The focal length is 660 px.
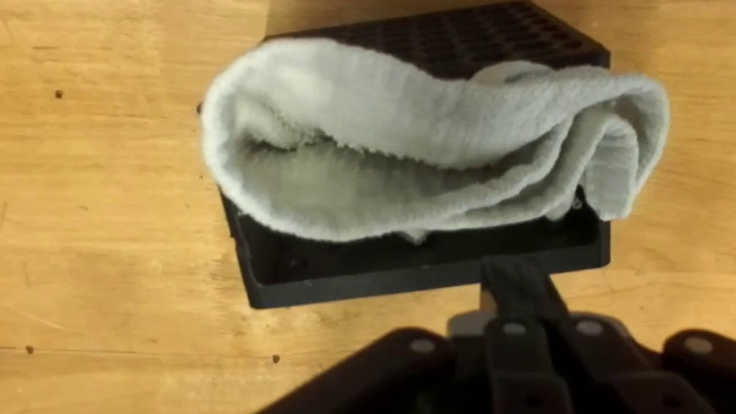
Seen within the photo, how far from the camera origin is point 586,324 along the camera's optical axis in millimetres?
127

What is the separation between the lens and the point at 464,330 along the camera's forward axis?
0.143 m

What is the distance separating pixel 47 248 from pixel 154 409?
5.08 inches

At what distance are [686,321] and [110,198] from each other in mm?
354

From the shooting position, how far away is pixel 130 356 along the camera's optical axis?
0.427 m

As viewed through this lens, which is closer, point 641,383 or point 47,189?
point 641,383

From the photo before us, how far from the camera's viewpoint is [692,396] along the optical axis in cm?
9.6

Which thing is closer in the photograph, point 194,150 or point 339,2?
point 339,2

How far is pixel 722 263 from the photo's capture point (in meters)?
0.387

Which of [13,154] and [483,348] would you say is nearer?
[483,348]

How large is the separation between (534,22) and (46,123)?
26.1 cm

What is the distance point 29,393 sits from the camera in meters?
0.441

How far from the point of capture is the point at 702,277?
39.2cm

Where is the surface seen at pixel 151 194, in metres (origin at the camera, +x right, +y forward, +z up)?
(-0.122, 0.379, 0.007)

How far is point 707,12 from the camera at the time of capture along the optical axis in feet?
1.076

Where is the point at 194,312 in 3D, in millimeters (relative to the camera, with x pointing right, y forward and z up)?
(-107, 411, -66)

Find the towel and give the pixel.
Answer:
(374,152)

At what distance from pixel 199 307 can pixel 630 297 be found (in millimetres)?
265
